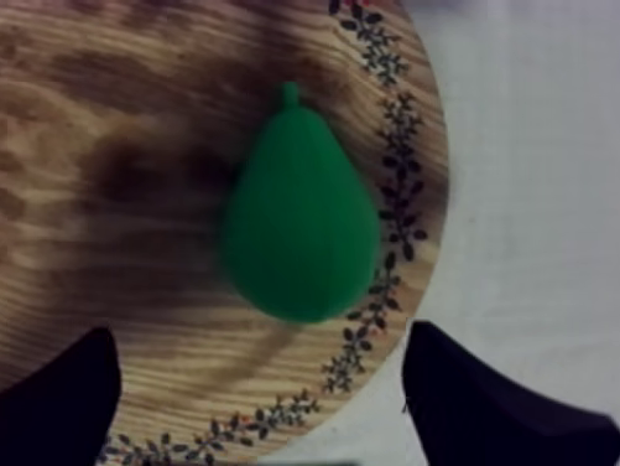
Q1. Depth to point x=484, y=338, please.
A1. Looks like 26.0 centimeters.

Q2. In this image, is the pear at pixel x=297, y=223 over 7.4 centimeters away from the camera?
A2. Yep

Q3. What is the distance between the camera and point x=99, y=112?
A3. Point x=99, y=112 sits about 18.4 centimeters away.

Q4. Quick check: how far is the pear at pixel x=297, y=223 from point x=427, y=102?
A4. I get 8.8 centimeters.

Q5. how far away is point x=427, y=102 from the camera in this shot
A5. Estimated at 20.4 centimeters.

